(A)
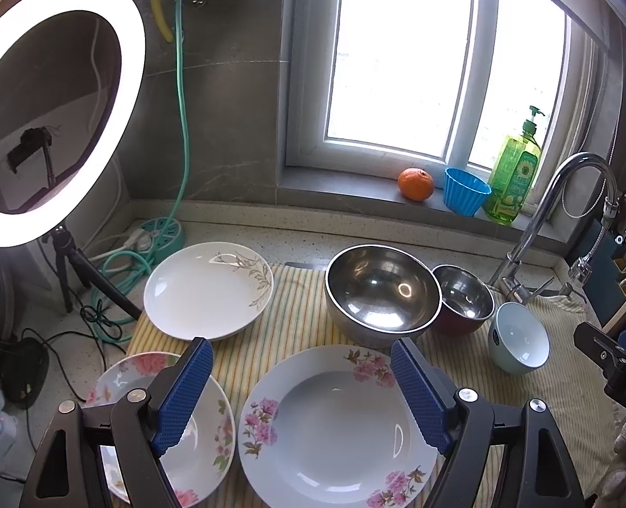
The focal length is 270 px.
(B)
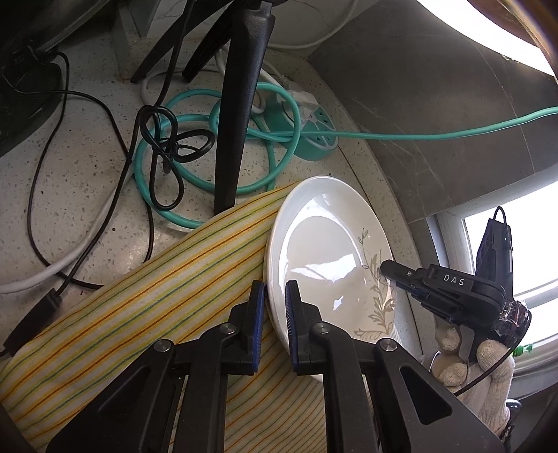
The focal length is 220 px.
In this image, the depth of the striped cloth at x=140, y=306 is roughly 9 centimetres.
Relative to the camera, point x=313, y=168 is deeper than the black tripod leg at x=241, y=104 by 17 centimetres.
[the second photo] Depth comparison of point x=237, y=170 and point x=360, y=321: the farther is point x=360, y=321.
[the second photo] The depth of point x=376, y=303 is 20 centimetres.
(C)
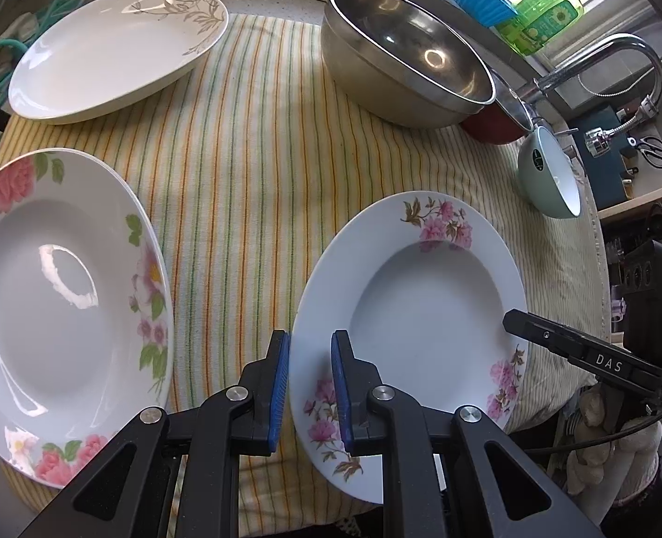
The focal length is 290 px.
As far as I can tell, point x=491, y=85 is 17 centimetres from the camera.
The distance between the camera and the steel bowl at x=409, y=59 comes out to 19 centimetres.
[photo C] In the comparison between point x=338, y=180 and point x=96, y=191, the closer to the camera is point x=96, y=191.
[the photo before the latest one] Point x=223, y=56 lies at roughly 14 centimetres from the camera.
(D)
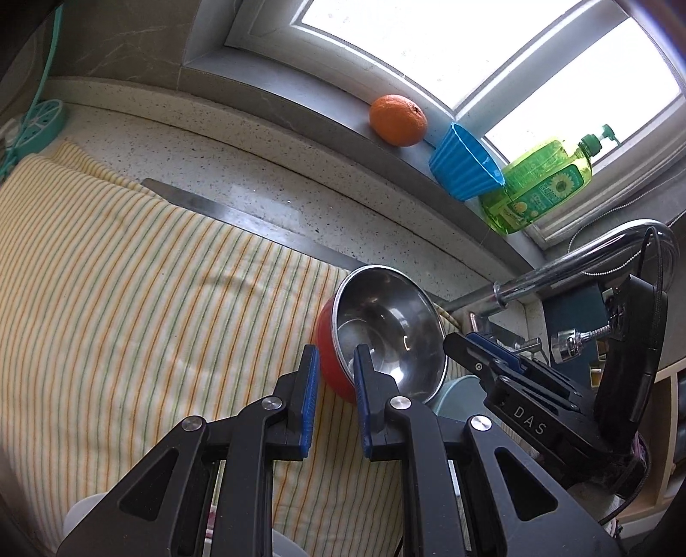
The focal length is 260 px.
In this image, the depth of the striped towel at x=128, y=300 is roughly 14 centimetres.
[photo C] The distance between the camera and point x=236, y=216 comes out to 15 centimetres.
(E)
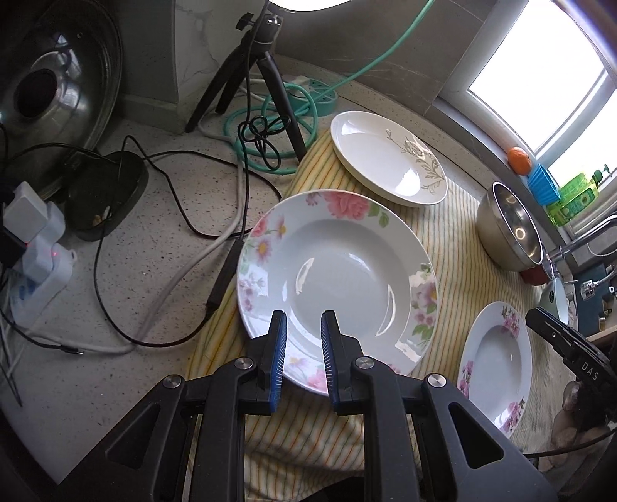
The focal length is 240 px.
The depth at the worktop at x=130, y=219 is 22 centimetres.
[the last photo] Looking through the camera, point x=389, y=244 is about 22 centimetres away.
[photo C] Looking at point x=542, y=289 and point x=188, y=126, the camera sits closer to point x=188, y=126.
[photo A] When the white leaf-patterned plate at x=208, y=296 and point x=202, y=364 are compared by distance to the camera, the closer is point x=202, y=364.
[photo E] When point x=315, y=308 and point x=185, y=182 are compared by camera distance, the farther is point x=185, y=182.
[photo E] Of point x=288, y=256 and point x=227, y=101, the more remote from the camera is point x=227, y=101.
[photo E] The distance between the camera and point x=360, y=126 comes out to 30 centimetres.
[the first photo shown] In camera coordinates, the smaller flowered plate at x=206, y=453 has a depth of 19 centimetres.
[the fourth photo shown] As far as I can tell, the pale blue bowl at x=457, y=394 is 19 centimetres from the camera.
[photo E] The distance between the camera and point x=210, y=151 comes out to 28 centimetres.
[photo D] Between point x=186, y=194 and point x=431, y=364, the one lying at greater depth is point x=186, y=194.
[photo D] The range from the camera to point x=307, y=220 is 30 centimetres.
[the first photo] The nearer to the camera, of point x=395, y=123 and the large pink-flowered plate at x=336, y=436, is the large pink-flowered plate at x=336, y=436.
